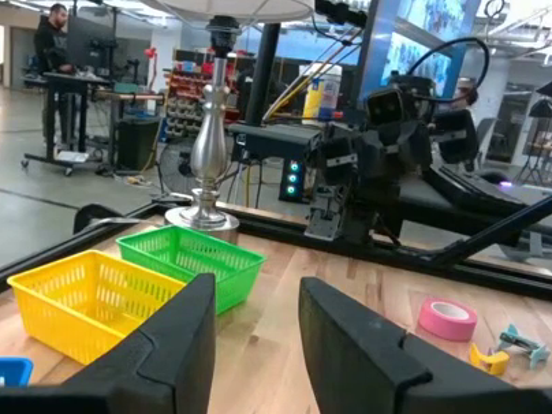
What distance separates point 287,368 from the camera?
approx. 1.5 ft
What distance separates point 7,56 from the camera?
approx. 14.8 ft
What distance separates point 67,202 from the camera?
approx. 9.9 ft
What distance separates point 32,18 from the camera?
approx. 14.6 ft
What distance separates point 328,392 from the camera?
approx. 0.3 ft
